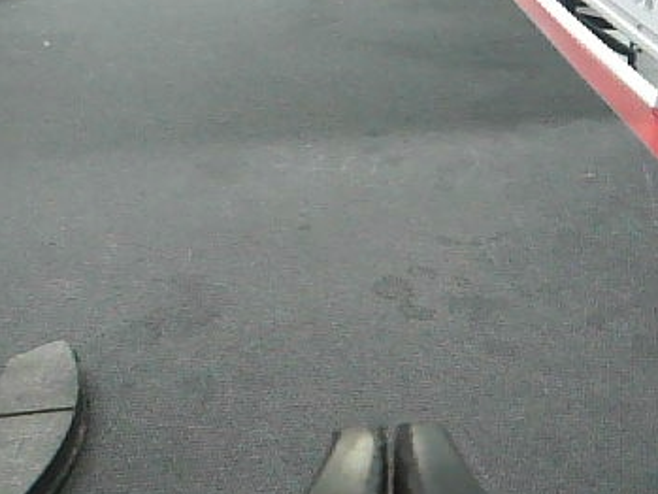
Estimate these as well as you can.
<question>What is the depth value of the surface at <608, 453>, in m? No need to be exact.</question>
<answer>~0.37 meters</answer>
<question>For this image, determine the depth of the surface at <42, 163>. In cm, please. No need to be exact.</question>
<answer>~65 centimeters</answer>
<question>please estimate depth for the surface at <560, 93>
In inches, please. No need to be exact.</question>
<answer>~30 inches</answer>
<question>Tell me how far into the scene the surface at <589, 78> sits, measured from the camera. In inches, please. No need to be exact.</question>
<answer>~31 inches</answer>
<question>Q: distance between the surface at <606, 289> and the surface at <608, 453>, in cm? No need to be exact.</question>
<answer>~13 centimeters</answer>
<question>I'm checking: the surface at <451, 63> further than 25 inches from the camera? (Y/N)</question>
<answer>Y</answer>
